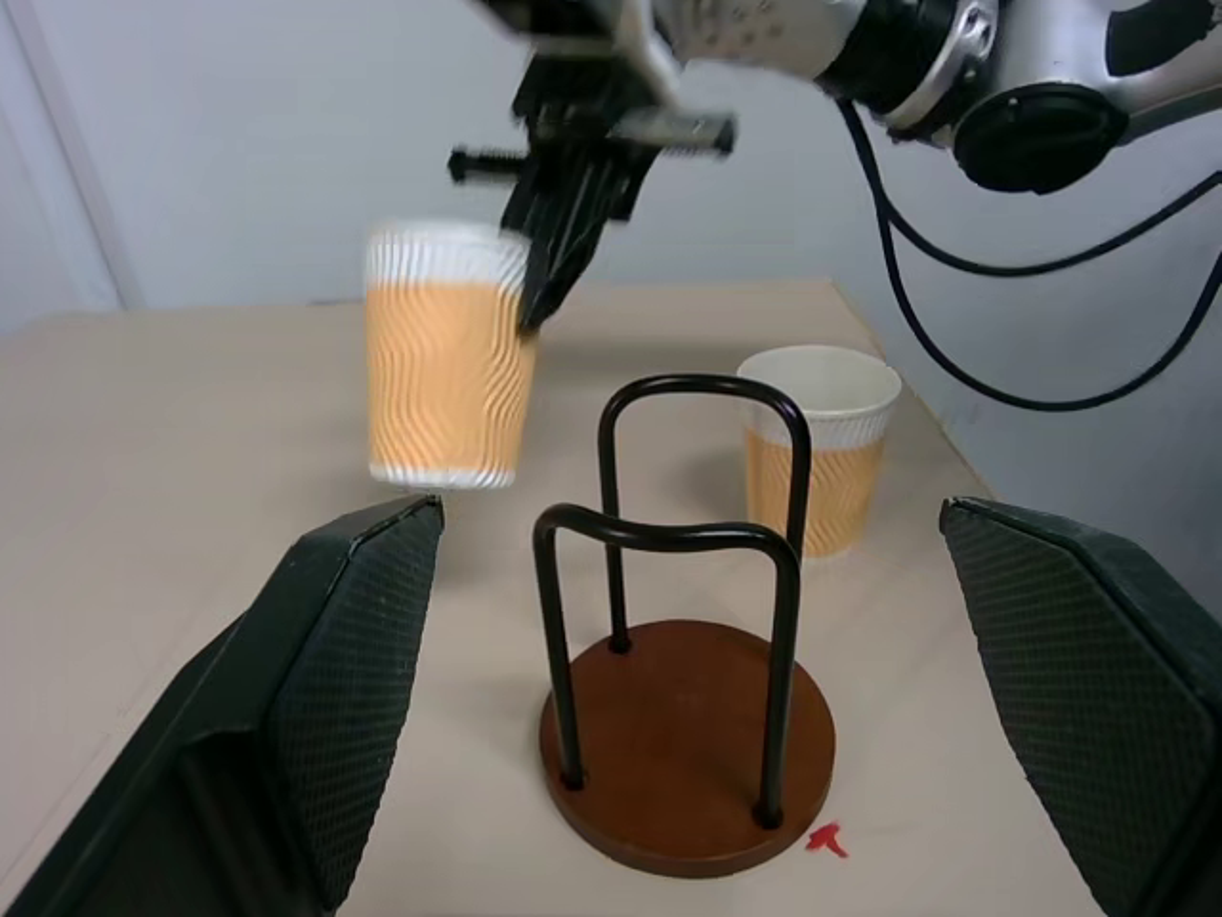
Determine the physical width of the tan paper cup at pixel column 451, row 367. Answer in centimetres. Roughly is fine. About 6 cm, judging by the image.
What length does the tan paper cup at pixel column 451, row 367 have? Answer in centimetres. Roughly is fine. It comes to about 10 cm.
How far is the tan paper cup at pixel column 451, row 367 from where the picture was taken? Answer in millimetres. Around 283 mm.
